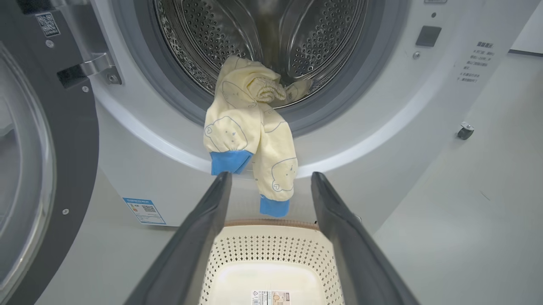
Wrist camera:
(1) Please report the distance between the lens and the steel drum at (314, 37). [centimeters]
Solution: The camera is 51.3 centimeters from the steel drum at (314, 37).
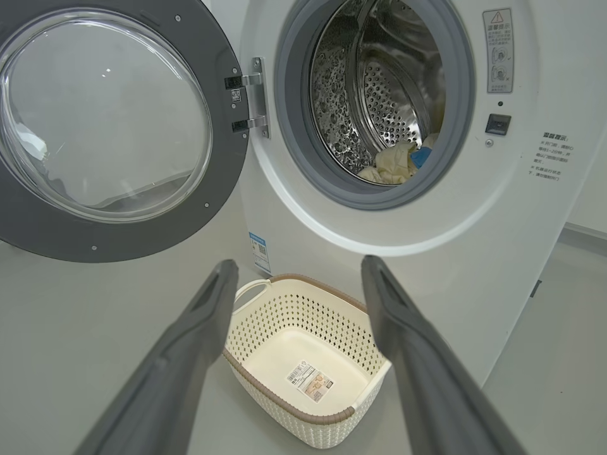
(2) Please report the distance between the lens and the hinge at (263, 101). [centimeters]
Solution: The camera is 58.5 centimeters from the hinge at (263, 101).
